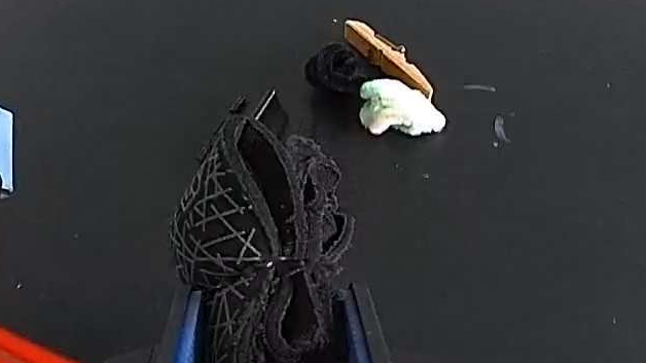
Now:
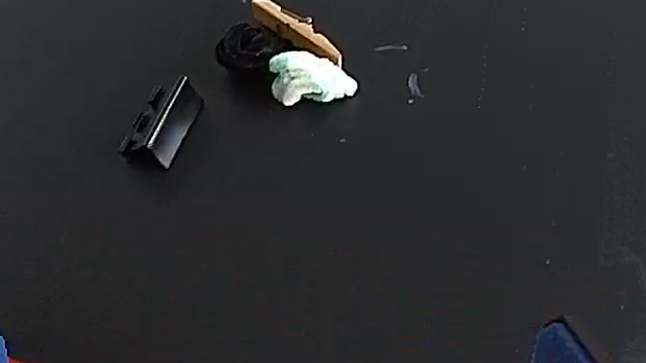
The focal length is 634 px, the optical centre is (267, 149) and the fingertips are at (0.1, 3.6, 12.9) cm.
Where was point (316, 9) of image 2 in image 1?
[408, 39]
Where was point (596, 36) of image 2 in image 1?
out of view
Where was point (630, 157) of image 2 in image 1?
out of view
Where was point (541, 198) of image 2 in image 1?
[614, 258]
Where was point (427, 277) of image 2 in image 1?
[499, 328]
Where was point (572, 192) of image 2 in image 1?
[643, 255]
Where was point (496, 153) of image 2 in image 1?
[575, 208]
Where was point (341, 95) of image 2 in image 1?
[429, 129]
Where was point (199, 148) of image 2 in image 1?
[281, 165]
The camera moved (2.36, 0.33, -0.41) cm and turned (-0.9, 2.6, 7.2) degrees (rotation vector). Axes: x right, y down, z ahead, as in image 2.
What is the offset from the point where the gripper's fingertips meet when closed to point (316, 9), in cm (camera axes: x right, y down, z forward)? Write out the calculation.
In image 1: (408, 39)
Lens distortion: too large to triangulate
Depth by eye ≈ 31.6 cm
Right of the camera = (x − centre x) × depth ÷ focal length = (316 − 267) × 31.6 ÷ 634 = 2.4 cm
Down from the camera = (y − centre y) × depth ÷ focal length = (9 − 149) × 31.6 ÷ 634 = -7.0 cm
From the fingertips = (right, down, depth) − fingertips = (2.4, -7.0, 31.6) − (0.1, 3.6, 12.9) = (2.3, -10.6, 18.7) cm
Between the fingers? no
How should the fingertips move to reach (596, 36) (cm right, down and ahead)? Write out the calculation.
In image 1: out of view, so can't triangulate
Depth by eye ≈ 27.6 cm
Right of the camera ≈ 16.1 cm
Down from the camera ≈ -5.5 cm
From the fingertips = (right, down, depth) − fingertips = (16.1, -5.5, 27.6) − (0.1, 3.6, 12.9) = (16.0, -9.1, 14.7) cm
Between the fingers? no
